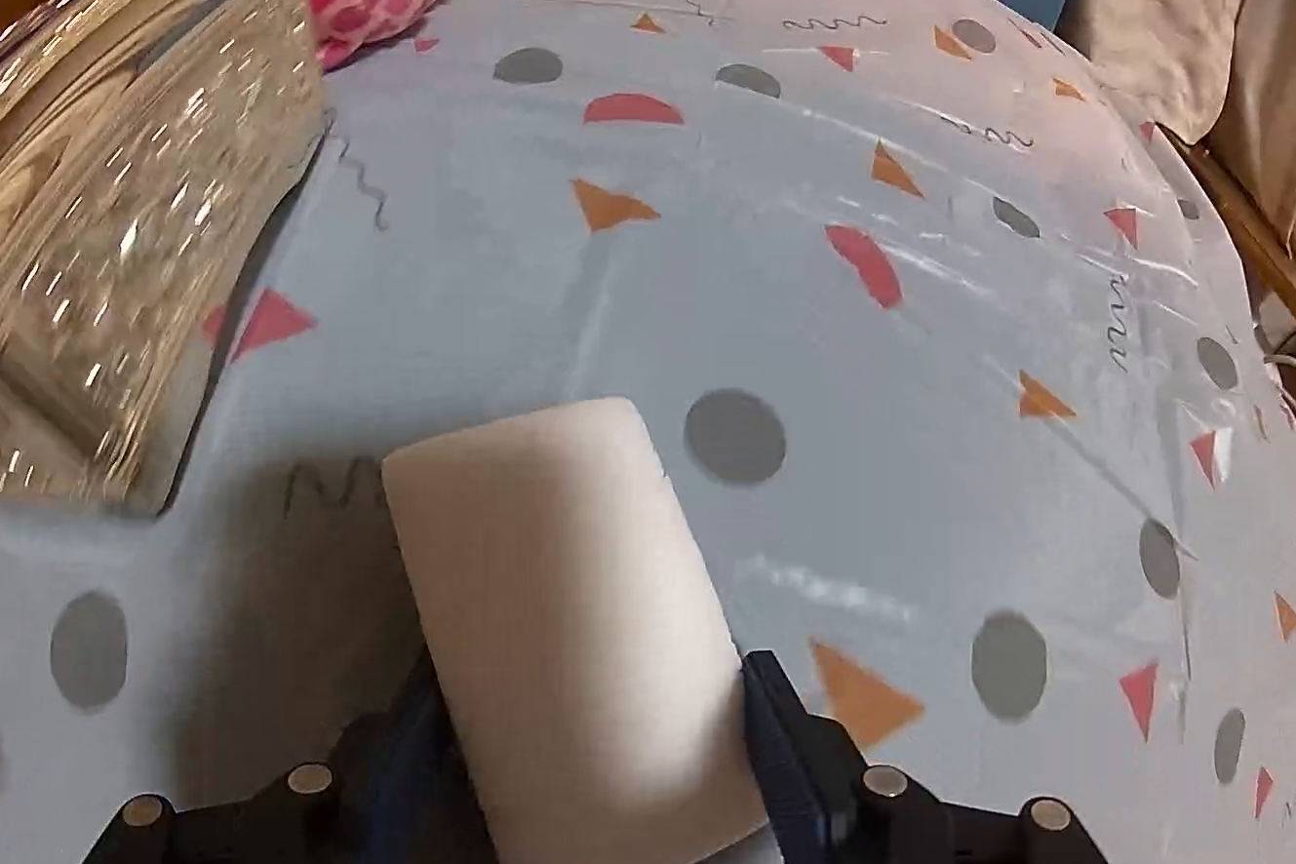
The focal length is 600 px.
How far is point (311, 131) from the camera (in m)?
0.16
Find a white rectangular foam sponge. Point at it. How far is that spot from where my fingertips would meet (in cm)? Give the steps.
Where the fingertips would meet: at (600, 669), depth ≈ 12.9 cm
White rectangular foam sponge: at (580, 633), depth ≈ 10.4 cm
Ahead = object depth - fingertip depth = 10.4 - 12.9 = -2.5 cm
Right of the fingertips ≈ -0.4 cm
Down from the fingertips ≈ -1.4 cm
Total distance = √(ahead² + right² + down²) = √((-2.5)² + (-0.4)² + (-1.4)²) = 2.9 cm
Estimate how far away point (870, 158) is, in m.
0.20
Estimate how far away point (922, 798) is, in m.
0.07
